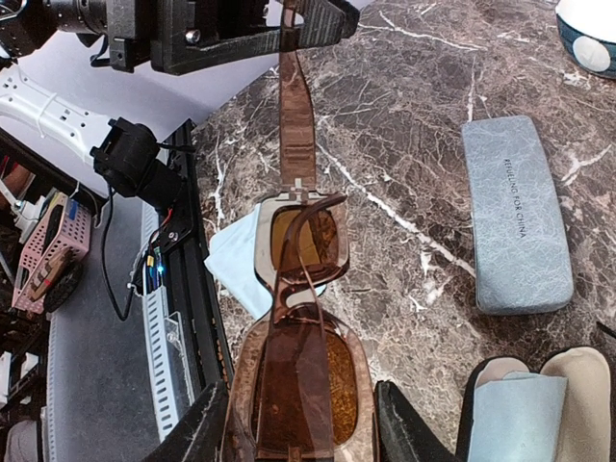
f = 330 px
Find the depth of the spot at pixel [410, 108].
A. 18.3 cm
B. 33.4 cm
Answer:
B
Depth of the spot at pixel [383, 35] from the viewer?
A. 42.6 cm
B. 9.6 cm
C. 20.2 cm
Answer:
A
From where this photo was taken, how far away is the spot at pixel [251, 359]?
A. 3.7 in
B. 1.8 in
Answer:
A
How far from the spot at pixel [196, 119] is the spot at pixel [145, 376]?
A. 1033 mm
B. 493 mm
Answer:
B
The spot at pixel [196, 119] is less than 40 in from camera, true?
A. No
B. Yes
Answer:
B
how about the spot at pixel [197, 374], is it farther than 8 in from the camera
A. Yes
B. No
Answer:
A
